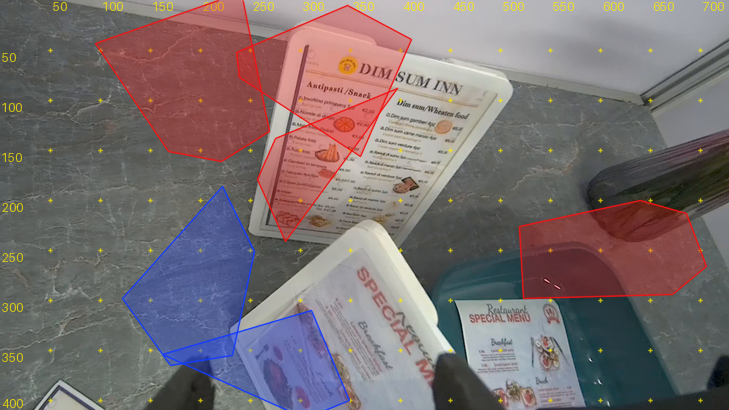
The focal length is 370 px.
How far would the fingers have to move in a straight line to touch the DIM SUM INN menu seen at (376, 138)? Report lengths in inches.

From the end effector fingertips to the DIM SUM INN menu seen at (376, 138) it is 8.7 inches.

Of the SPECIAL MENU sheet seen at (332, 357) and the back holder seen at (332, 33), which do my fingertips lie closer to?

Of the SPECIAL MENU sheet seen at (332, 357) and the back holder seen at (332, 33), the fingers are closer to the SPECIAL MENU sheet.

